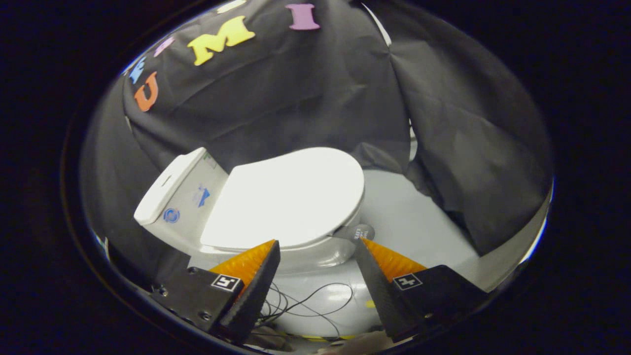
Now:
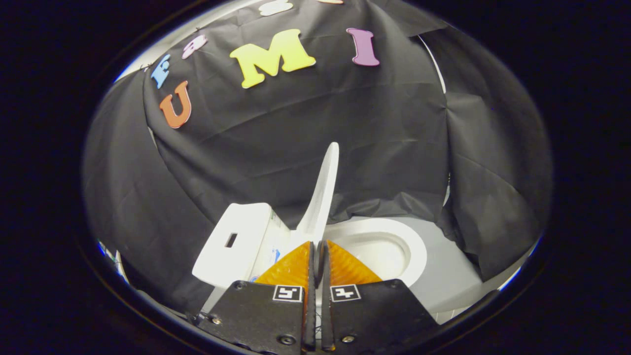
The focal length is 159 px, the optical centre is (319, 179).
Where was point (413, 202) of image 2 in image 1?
[376, 152]
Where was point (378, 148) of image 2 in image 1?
[325, 97]
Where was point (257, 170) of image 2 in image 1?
[214, 135]
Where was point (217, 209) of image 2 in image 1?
hidden
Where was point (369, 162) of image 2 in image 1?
[319, 112]
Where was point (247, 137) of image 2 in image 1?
[202, 105]
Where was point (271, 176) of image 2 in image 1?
[227, 138]
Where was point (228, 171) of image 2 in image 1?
[191, 141]
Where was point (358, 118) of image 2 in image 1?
[300, 71]
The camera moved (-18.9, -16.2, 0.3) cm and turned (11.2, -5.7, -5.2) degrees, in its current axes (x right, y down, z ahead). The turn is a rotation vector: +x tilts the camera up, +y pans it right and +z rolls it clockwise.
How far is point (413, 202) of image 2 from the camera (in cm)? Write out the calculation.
Same point in image 1: (376, 152)
Lens distortion: too large to triangulate
Depth by eye ~ 98.3 cm
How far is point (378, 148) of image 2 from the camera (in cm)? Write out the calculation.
Same point in image 1: (325, 97)
Lens distortion: too large to triangulate
Depth by eye ~ 90.2 cm
